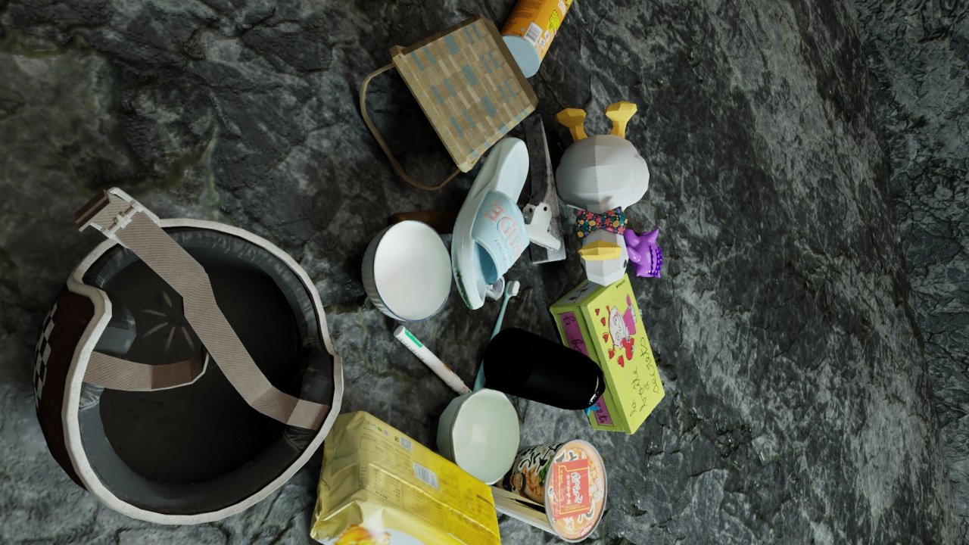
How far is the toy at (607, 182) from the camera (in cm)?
104.4
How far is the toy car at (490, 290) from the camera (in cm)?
93.8
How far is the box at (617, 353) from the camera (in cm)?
107.8
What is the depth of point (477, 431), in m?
0.844
